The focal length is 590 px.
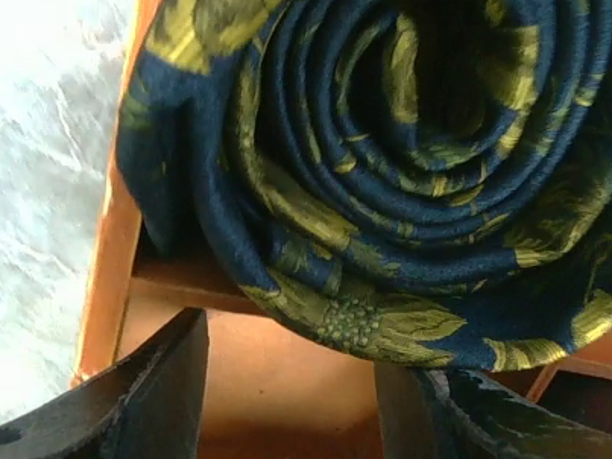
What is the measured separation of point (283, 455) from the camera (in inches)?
7.35

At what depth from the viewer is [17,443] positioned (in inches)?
2.75

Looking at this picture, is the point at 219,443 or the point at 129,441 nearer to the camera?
the point at 129,441

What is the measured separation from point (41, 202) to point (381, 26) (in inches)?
3.63

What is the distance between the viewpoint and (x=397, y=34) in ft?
0.288

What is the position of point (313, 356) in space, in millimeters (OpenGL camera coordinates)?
(2, -36, -168)

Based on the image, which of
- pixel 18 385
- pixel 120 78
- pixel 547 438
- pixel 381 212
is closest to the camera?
pixel 547 438

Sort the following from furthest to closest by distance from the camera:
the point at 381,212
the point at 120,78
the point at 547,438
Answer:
the point at 120,78 → the point at 381,212 → the point at 547,438

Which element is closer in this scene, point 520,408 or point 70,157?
point 520,408

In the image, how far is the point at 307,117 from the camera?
3.42 inches

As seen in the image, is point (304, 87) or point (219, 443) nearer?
point (304, 87)

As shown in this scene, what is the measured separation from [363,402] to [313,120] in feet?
0.381

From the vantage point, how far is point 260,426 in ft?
0.589

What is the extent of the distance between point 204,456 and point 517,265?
0.128m

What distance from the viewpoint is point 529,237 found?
94 mm

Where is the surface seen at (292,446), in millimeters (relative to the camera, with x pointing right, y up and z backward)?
(-4, -68, -185)

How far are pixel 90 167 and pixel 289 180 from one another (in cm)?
6.6

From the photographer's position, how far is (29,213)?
13.9 cm

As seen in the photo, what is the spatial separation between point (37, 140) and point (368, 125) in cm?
8.1

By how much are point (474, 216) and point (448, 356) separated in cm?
2.2

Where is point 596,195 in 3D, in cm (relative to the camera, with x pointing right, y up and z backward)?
(4.4, 0.5, -9.0)

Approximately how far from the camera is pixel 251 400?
17.3cm

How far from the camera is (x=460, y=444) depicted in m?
0.072
